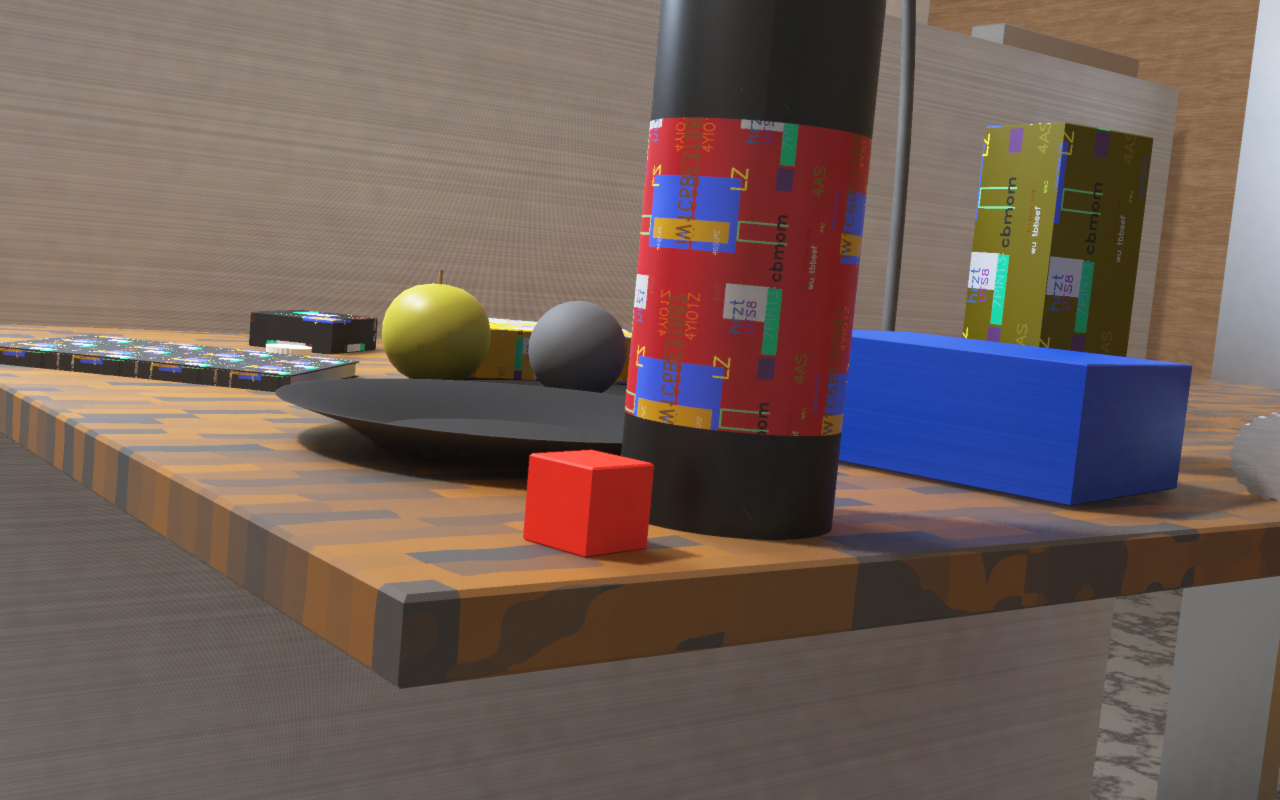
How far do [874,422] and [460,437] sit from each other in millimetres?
245

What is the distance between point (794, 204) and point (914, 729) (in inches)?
61.24

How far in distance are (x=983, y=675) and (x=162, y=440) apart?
63.02 inches

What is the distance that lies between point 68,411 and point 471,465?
21.8 centimetres

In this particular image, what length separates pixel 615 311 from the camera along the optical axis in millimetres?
1539

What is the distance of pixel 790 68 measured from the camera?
1.672 feet

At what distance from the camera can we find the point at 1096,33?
4.919 m

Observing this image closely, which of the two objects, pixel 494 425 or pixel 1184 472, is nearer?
pixel 494 425

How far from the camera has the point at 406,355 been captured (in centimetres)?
94.1

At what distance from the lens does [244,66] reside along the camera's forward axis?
1.256 meters

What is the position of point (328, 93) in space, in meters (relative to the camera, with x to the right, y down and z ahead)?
(-0.291, -0.286, 1.307)

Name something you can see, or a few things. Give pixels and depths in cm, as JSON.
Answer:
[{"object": "box", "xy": [1057, 237], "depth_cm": 82.8}]

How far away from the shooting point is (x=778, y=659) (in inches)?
69.43

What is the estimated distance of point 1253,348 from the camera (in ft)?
6.475

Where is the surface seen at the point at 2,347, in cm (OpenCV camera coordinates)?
(-39.9, -3.3, 87.6)

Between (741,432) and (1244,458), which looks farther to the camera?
(1244,458)

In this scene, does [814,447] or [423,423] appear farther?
[423,423]

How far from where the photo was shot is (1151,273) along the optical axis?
84.03 inches
